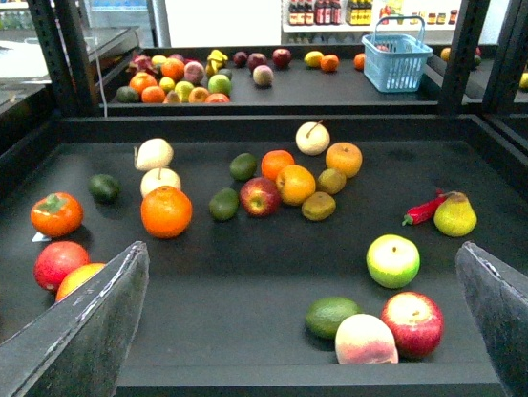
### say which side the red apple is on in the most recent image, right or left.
Right

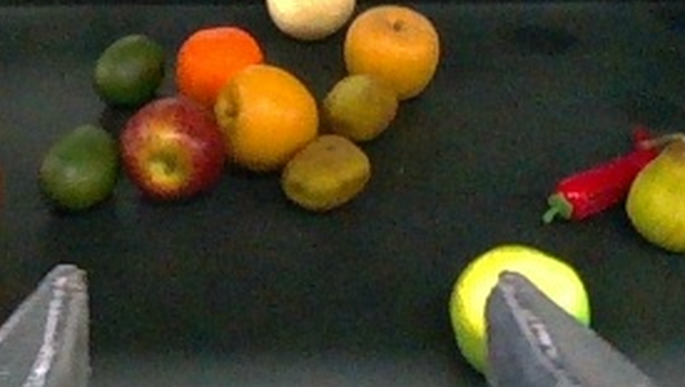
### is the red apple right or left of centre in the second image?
Left

